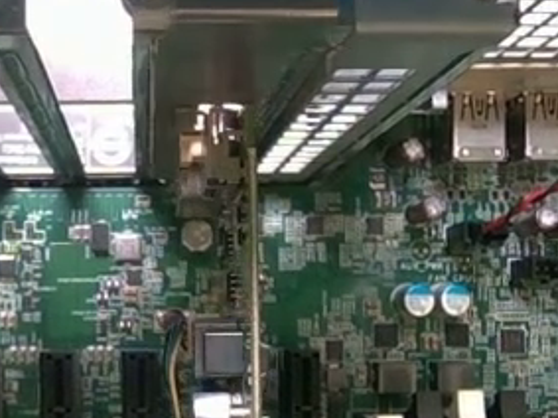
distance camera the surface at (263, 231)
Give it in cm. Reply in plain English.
20.8cm or so.
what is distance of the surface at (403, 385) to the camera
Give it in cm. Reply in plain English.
Roughly 20.5cm.
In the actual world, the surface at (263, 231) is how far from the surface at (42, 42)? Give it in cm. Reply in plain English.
~11.1cm
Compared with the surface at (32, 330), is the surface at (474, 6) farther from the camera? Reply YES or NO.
NO
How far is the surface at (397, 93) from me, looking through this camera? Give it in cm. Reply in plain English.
13.1cm or so.
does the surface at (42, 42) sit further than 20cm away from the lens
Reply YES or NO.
NO
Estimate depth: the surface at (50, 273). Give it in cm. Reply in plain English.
The camera is 19.6cm from the surface at (50, 273).
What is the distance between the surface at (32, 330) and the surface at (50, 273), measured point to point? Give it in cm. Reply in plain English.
The distance is about 1.6cm.
